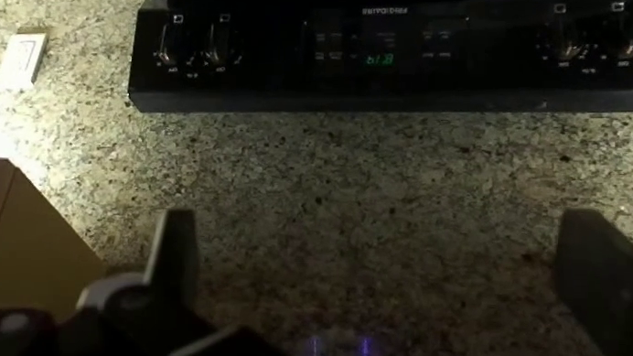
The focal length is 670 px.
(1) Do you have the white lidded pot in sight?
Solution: No.
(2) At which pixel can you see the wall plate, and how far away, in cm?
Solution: 22,59, 111.8 centimeters
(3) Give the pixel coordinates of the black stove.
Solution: 397,59
